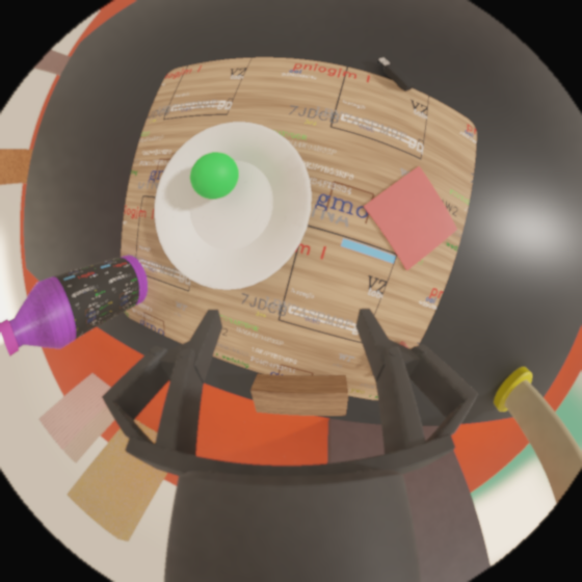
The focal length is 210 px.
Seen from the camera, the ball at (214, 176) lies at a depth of 13.7 cm.
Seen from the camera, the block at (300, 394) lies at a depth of 20.1 cm.
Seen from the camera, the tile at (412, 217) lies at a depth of 16.5 cm.
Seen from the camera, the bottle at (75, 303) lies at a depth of 12.0 cm.
